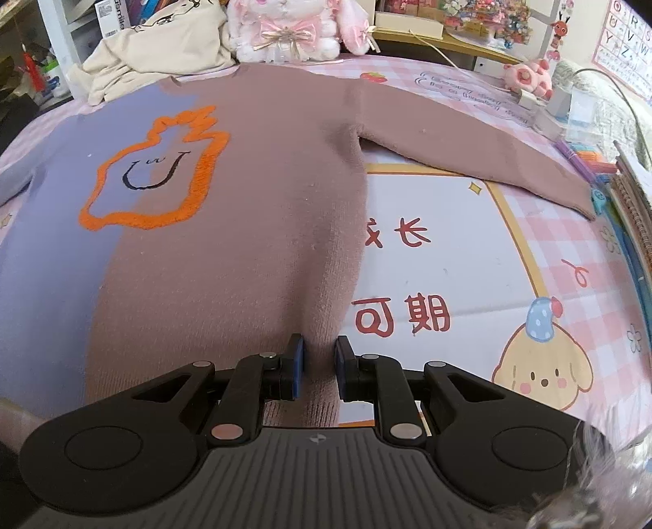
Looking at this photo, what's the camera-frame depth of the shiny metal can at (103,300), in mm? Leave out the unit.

not visible

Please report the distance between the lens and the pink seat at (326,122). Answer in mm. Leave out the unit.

not found

